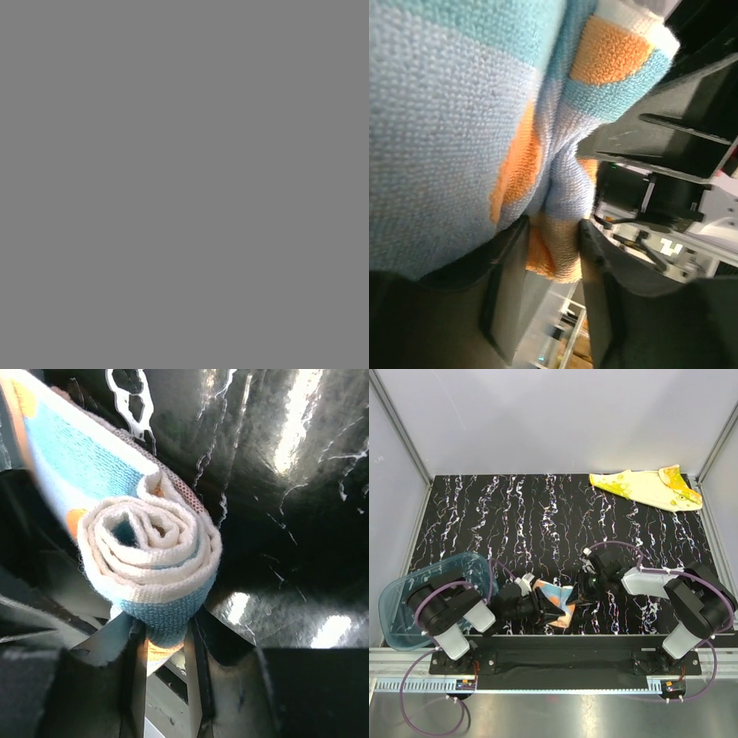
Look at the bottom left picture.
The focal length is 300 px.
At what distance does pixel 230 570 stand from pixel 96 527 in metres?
0.061

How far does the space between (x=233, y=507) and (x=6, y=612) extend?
14.0cm

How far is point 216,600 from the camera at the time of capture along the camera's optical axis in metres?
0.149

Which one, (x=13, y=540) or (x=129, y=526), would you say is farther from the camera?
(x=13, y=540)

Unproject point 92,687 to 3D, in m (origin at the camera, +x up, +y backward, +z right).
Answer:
(-0.021, -0.046, -0.014)

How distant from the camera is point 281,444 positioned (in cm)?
9.0

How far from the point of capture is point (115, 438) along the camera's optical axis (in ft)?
0.379

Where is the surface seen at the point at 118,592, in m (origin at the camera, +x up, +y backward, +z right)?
(-0.013, -0.095, -0.021)

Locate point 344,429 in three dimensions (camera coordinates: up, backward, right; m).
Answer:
(0.031, -0.077, 0.040)

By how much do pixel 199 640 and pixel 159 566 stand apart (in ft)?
0.084

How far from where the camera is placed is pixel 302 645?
0.125 metres

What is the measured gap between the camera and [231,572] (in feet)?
0.431

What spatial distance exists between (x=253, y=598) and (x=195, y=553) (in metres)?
0.044

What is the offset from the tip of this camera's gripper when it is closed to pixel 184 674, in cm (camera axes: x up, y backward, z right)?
(-6.8, -7.1, 0.9)

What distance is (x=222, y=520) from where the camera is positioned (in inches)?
4.71

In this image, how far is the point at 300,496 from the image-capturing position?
0.094m

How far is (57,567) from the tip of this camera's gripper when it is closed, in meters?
0.079

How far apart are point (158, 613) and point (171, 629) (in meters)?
0.013

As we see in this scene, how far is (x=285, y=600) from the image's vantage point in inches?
4.69

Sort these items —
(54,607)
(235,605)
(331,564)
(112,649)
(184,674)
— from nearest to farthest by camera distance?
1. (112,649)
2. (331,564)
3. (235,605)
4. (54,607)
5. (184,674)

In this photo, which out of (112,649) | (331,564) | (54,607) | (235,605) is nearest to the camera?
(112,649)

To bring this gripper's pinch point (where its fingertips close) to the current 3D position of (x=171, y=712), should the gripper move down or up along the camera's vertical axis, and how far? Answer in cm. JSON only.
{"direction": "down", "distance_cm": 12.6}

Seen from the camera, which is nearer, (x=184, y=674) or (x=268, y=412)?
(x=268, y=412)

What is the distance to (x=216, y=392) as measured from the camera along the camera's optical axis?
9.4 centimetres

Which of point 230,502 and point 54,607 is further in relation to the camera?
point 54,607

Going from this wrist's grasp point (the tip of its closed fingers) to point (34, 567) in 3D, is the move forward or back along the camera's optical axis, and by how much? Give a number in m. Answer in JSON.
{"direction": "forward", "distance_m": 0.037}

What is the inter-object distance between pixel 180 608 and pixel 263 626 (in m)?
0.052
